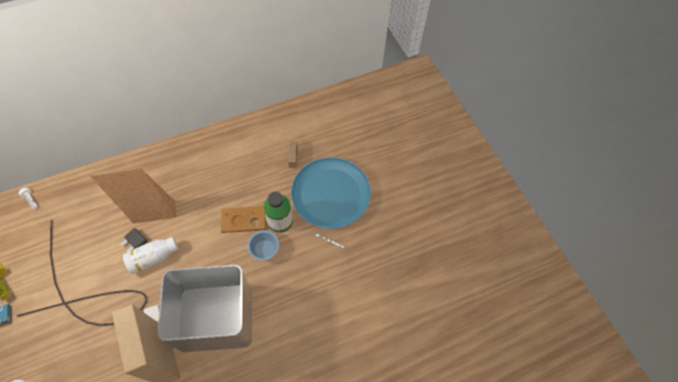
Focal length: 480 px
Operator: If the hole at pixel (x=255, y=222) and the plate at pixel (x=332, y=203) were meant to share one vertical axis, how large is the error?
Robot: ~0.18 m
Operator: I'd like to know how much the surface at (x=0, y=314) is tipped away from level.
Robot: ~1°
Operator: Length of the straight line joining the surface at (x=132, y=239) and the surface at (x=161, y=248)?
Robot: ~0.08 m
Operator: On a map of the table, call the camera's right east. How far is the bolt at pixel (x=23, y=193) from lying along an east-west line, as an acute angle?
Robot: ~48°
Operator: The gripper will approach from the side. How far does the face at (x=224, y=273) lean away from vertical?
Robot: ~0°
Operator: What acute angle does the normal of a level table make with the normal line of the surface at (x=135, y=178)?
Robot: ~90°
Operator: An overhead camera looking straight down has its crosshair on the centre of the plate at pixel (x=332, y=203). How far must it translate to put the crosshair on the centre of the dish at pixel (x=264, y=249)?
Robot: ~0.19 m
